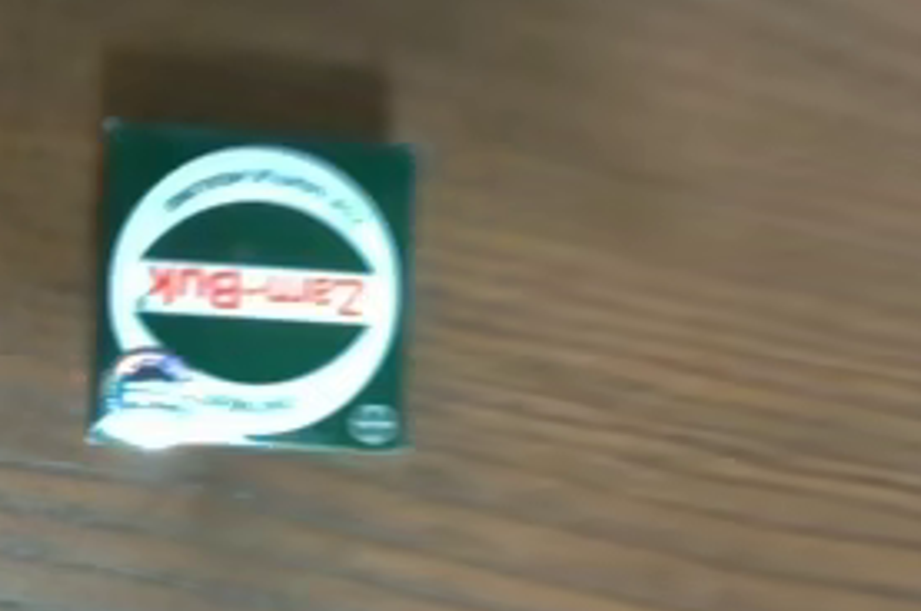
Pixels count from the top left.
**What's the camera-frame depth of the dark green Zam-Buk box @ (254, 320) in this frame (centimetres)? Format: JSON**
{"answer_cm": 20.9}

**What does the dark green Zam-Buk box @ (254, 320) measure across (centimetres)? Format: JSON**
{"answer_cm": 6.0}

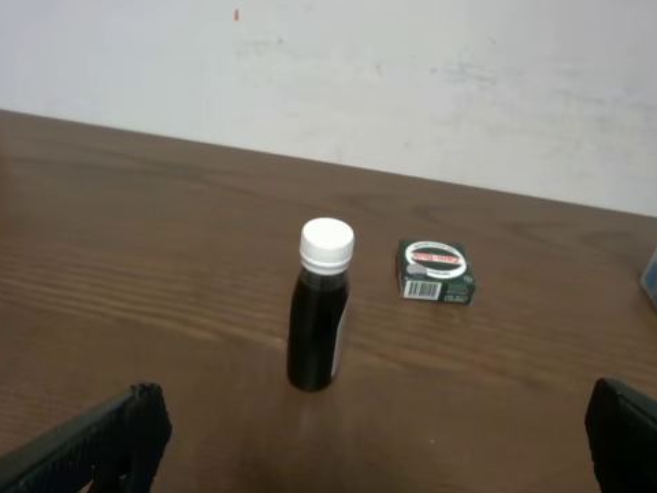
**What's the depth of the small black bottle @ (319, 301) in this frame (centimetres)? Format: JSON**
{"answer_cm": 25.8}

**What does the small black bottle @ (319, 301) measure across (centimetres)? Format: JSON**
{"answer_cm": 3.2}

